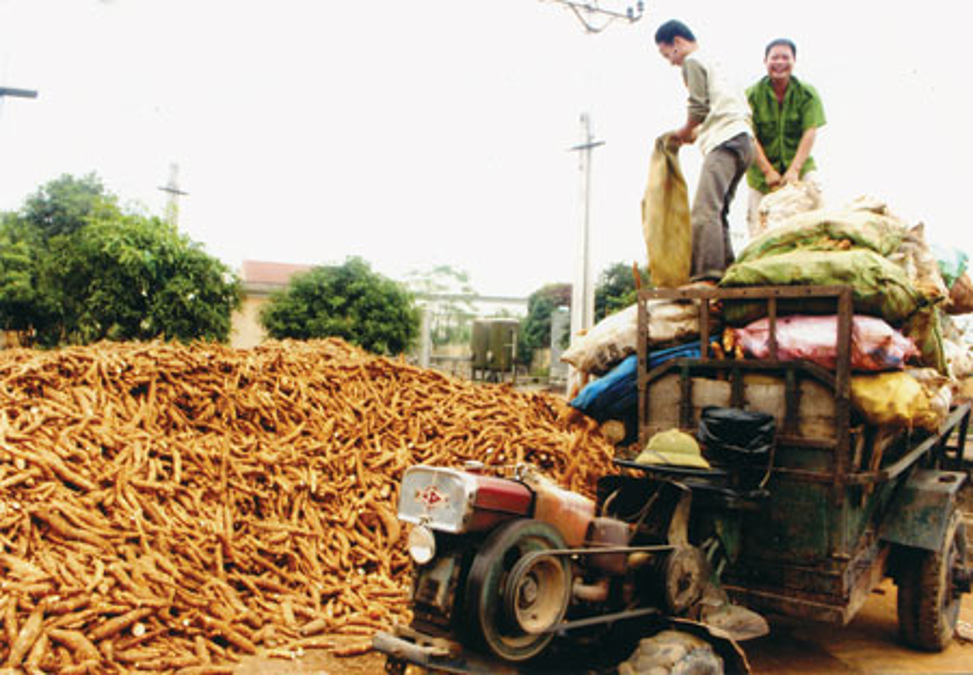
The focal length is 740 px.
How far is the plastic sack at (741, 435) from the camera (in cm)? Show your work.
Edges: (697, 435), (775, 435)
Physical size ≈ 36.0 cm
Apparent size = 775 - 697 = 78 px
Depth = focal length · physical size / apparent size = 740 · 36.0 / 78 = 341.5 cm
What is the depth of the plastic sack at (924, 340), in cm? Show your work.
Edges: (936, 306), (944, 374)
Physical size ≈ 37.7 cm
Apparent size = √((944 - 936)² + (374 - 306)²) = 68 px
Depth = focal length · physical size / apparent size = 740 · 37.7 / 68 = 410.3 cm
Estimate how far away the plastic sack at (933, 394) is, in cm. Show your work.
Edges: (931, 368), (931, 428)
Physical size ≈ 32.1 cm
Apparent size = 428 - 368 = 60 px
Depth = focal length · physical size / apparent size = 740 · 32.1 / 60 = 395.9 cm
